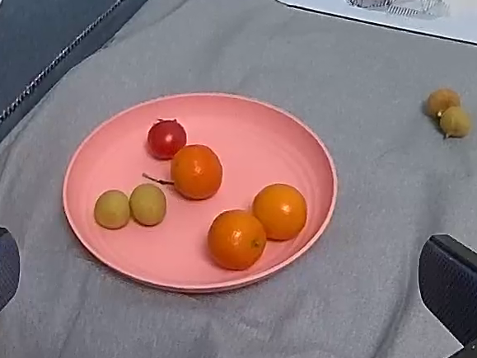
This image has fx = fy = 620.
Which one is more distant from the lens: the red cherry tomato at (168, 136) or the grey sheet at (342, 326)?
[A] the red cherry tomato
[B] the grey sheet
=> A
More than 2 centimeters wide: is that true of the small orange fruit at (236, 237)?
[A] Yes
[B] No
=> A
How far is the red cherry tomato at (168, 136) to the grey sheet at (342, 326)?
[A] 9.4 centimeters
[B] 20.4 centimeters
=> B
how far is it the pink plate at (259, 143) to the small orange fruit at (236, 237)
[A] 20.9 centimeters
[B] 36.3 centimeters
[C] 12.1 centimeters
[D] 6.9 centimeters
=> C
Would you say the pink plate at (259, 143) is wider than 30 centimeters?
[A] No
[B] Yes
=> A
Looking at this photo, what's the depth of the pink plate at (259, 143)?
[A] 50.0 centimeters
[B] 85.8 centimeters
[C] 147.3 centimeters
=> A
